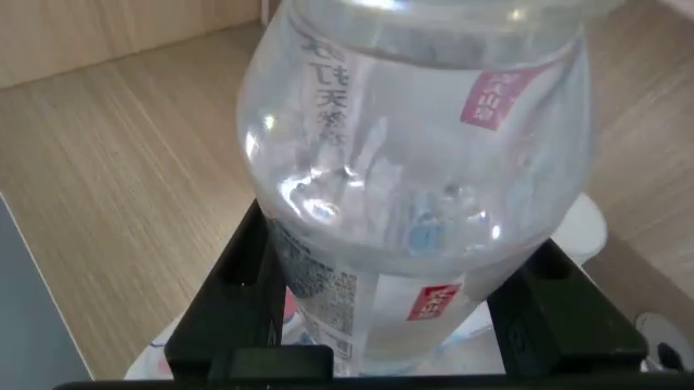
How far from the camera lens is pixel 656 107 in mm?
314

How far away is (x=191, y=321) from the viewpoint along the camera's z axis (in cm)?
7.3

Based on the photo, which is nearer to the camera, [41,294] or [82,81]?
[41,294]

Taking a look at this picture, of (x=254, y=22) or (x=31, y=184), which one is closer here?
(x=31, y=184)

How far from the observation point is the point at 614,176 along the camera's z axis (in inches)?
14.48

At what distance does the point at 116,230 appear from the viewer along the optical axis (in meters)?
0.302

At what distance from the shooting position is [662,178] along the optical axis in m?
0.337

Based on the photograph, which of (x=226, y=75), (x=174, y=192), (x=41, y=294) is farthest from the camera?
(x=226, y=75)

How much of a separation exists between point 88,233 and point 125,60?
0.221 m

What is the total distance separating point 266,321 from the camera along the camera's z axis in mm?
79

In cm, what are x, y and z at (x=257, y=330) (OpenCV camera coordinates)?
(-1.8, 2.8, 7.3)

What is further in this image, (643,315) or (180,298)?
(643,315)

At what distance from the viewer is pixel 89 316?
26.3 centimetres

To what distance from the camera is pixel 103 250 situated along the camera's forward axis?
291 millimetres

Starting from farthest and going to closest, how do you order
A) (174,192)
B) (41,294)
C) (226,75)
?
(226,75), (174,192), (41,294)

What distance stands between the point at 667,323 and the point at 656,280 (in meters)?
0.046

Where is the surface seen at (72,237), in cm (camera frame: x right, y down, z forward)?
(-22.7, 3.6, 29.1)

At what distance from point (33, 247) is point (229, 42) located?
12.44 inches

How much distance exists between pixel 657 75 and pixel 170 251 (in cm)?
44.5

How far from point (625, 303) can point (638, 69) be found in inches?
9.90

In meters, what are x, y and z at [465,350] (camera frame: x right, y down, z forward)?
(0.105, 0.138, 0.311)

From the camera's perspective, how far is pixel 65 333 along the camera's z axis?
0.257 meters

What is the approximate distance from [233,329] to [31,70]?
0.438 meters
